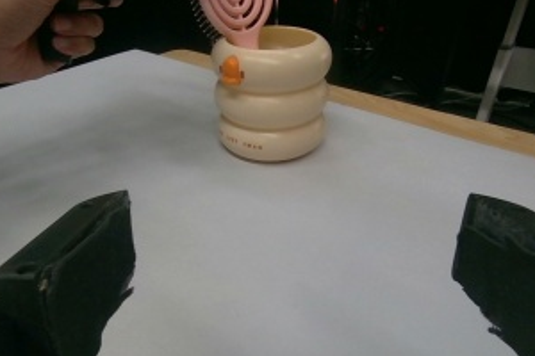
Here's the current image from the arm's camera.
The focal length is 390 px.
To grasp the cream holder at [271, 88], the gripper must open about 0.10 m.
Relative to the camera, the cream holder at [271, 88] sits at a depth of 0.30 m.
